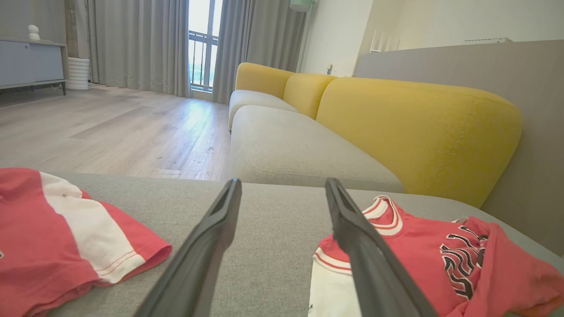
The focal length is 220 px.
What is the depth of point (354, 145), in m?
1.017
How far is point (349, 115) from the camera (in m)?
1.207
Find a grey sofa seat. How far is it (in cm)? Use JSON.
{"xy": [288, 152], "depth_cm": 68.4}
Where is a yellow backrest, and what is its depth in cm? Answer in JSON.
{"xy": [437, 130], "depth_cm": 68.5}
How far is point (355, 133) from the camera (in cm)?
111.5
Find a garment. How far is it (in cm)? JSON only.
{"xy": [478, 278], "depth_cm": 23.5}
